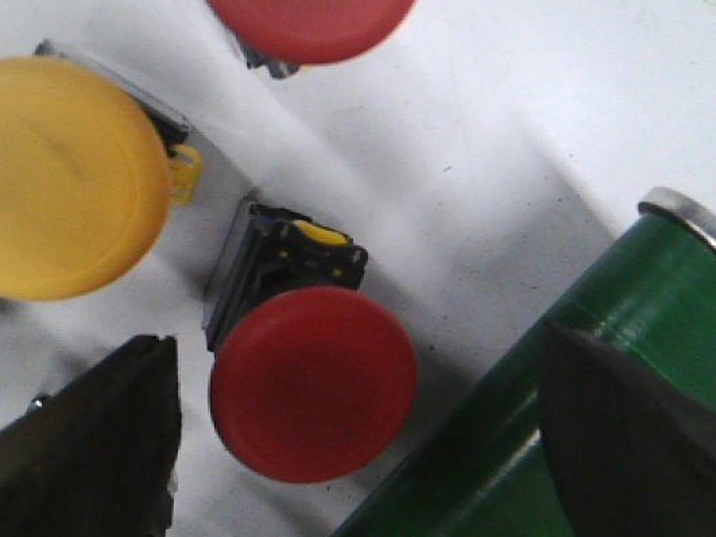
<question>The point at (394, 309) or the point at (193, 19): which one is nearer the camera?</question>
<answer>The point at (193, 19).</answer>
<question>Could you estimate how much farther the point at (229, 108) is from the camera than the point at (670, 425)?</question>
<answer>About 3.7 inches.</answer>
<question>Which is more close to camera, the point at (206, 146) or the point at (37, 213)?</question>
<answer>The point at (37, 213).</answer>
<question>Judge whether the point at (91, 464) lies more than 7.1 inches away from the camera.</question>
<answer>No.</answer>
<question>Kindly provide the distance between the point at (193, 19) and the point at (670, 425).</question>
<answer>About 5.6 inches.</answer>
